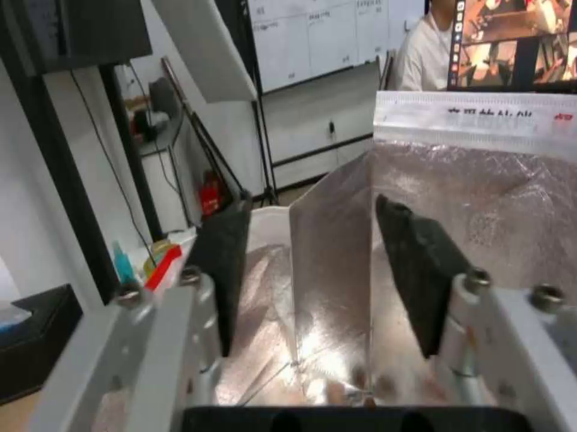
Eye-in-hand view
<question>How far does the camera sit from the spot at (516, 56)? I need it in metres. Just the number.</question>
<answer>0.992</answer>
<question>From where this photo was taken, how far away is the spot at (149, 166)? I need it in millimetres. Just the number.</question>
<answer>1599</answer>
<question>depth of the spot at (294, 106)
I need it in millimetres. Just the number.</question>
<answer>2850</answer>
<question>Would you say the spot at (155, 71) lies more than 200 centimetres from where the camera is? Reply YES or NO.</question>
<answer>YES.</answer>
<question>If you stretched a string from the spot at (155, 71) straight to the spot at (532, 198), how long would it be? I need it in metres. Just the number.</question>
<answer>2.674</answer>
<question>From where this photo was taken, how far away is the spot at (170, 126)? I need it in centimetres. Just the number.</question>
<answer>204.2</answer>
